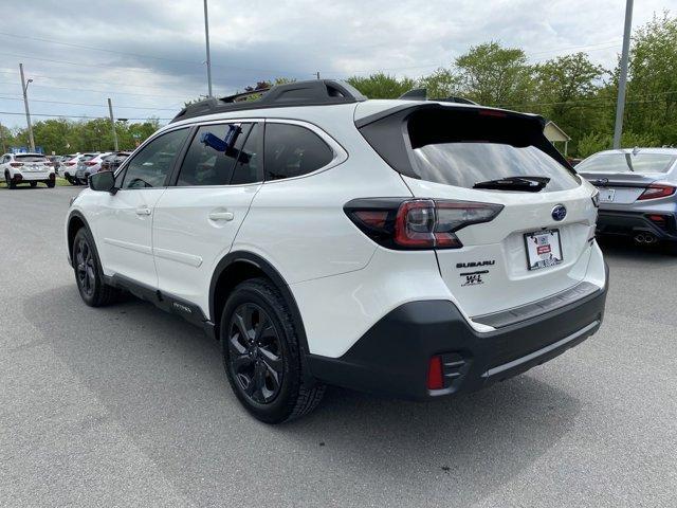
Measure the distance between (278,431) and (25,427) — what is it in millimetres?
1417

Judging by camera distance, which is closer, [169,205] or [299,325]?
[299,325]

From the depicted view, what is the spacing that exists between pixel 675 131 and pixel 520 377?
127ft

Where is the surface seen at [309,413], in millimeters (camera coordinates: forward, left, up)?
(2777, 159, -868)

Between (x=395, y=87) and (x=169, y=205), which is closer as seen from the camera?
(x=169, y=205)

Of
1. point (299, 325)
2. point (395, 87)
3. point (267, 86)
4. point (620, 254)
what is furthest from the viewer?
point (395, 87)

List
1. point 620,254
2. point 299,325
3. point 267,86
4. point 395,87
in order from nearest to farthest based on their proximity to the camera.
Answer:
point 299,325, point 267,86, point 620,254, point 395,87

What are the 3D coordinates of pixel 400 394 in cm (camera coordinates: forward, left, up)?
(219, -27, -60)

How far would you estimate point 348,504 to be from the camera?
2.20m

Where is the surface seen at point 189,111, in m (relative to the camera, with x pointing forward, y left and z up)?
(3.88, 1.13, 1.08)

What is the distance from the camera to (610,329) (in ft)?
14.0

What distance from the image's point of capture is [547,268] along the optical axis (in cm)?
259

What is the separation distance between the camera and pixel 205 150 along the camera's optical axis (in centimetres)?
338

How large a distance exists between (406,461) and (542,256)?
1218 mm

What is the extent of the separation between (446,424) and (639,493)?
0.94 meters

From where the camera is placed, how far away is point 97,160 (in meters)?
26.4

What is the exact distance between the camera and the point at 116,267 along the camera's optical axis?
4367 mm

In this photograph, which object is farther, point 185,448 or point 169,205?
point 169,205

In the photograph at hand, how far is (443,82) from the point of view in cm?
6122

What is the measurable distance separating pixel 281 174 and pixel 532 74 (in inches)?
2512

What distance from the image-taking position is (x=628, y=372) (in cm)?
344

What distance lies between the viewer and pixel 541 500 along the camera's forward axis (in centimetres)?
221

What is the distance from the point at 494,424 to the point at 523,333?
776 millimetres
